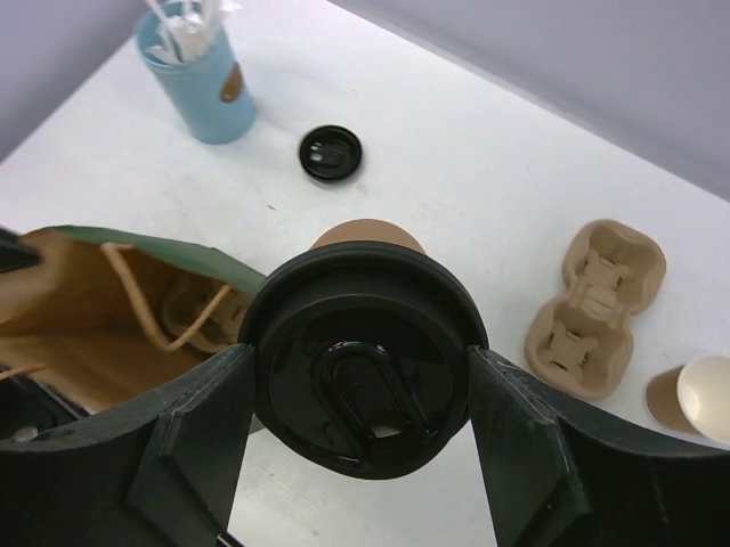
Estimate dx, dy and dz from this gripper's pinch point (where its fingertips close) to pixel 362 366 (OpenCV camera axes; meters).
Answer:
(0.003, 0.012, -0.003)

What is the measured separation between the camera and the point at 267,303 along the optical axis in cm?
14.8

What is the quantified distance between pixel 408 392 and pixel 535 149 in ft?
1.925

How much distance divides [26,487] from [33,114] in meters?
0.857

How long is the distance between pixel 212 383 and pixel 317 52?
71.9 centimetres

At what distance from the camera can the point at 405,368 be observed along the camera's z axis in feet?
0.478

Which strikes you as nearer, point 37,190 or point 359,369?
point 359,369

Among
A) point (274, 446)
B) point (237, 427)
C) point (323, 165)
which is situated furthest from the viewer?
point (323, 165)

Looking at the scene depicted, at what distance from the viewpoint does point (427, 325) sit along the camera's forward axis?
0.136 metres

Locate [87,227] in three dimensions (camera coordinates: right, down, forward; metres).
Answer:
(-0.214, -0.035, 0.346)

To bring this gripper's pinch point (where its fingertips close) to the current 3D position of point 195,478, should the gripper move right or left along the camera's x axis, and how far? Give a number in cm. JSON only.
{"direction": "left", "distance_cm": 2.9}

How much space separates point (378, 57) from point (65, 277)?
0.556m

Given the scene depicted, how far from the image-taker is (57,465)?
0.048 m

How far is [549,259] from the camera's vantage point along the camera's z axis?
1.929 feet

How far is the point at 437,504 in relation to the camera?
19.76 inches

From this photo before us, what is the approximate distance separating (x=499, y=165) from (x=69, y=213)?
61.8 centimetres

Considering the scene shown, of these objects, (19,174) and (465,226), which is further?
(19,174)

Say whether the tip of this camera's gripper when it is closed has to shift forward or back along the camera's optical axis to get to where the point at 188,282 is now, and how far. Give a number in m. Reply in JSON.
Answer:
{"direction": "forward", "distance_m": 0.365}

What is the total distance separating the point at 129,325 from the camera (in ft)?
1.507

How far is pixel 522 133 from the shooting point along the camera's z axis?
65.0cm

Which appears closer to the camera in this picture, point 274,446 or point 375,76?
point 274,446

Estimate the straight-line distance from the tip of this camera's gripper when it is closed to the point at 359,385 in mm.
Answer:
19

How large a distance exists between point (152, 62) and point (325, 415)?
52.8cm

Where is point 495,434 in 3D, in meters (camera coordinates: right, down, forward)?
(0.030, 0.037, 0.101)

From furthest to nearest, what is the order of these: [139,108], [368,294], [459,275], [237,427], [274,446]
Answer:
1. [139,108]
2. [459,275]
3. [274,446]
4. [368,294]
5. [237,427]

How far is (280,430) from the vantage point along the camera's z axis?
6.20 inches

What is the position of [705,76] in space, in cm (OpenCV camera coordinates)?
(40.1, -22.9, 52.0)
